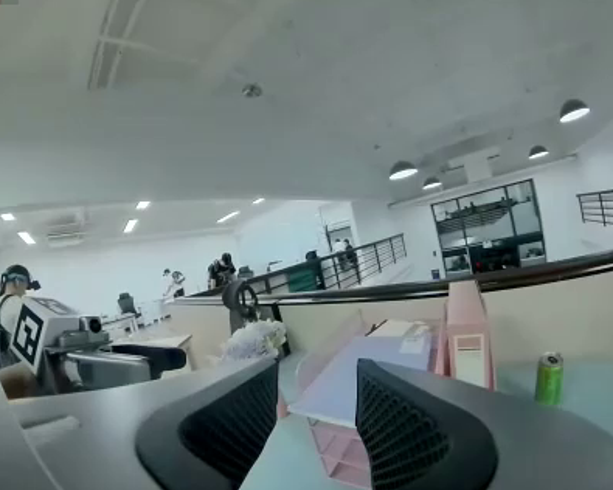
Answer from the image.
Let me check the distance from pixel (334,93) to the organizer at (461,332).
~376 centimetres.
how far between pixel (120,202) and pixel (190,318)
~148 centimetres.
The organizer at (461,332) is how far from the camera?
~28 centimetres.
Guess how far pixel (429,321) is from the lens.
~51 centimetres.
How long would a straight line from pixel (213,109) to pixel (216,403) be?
~341 centimetres.
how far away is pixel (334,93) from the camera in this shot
~316 centimetres.
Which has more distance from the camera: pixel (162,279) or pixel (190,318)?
Pixel (162,279).
